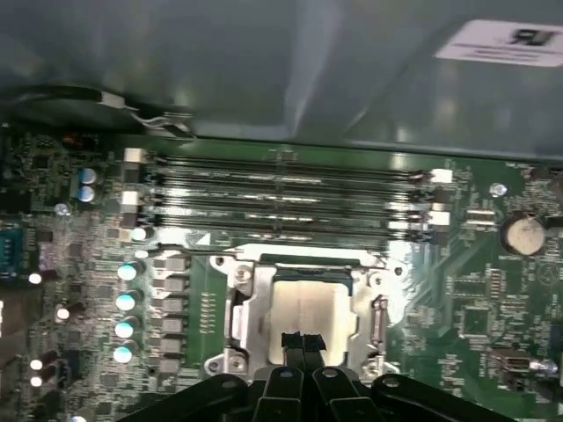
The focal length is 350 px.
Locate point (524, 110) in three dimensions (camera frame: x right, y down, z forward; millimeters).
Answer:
(83, -36, 117)

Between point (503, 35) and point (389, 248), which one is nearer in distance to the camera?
point (503, 35)

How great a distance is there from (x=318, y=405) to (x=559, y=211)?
176 mm

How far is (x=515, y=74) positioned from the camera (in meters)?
0.090

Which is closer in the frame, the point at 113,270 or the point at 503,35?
the point at 503,35

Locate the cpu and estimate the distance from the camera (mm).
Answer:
[303,297], 176 mm

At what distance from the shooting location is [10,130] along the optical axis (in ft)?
0.585

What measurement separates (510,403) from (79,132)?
27.5cm

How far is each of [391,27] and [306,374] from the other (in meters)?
0.107

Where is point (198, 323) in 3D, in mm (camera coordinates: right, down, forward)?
(-44, 57, 183)

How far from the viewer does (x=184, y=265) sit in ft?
0.577

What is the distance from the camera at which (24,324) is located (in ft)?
0.556

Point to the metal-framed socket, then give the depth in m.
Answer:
(237,310), 0.174 m

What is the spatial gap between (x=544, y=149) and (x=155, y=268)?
0.206 meters

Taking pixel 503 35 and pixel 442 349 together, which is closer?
pixel 503 35

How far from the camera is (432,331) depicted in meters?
0.188

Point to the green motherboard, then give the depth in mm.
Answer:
(474, 299), 189 mm

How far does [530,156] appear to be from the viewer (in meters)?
0.184

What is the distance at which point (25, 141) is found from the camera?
17.9 cm

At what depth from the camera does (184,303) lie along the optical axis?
0.591 ft
